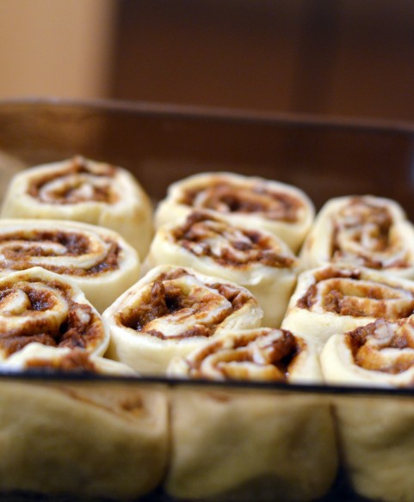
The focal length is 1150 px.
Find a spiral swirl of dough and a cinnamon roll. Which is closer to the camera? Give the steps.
Spiral swirl of dough: pixel (241, 204), depth ≈ 60.4 cm
Cinnamon roll: pixel (250, 423), depth ≈ 38.9 cm
Depths: 38.9 < 60.4
Closer: cinnamon roll
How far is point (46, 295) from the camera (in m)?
0.46
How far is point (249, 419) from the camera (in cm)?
38.8
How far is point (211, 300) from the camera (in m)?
0.48
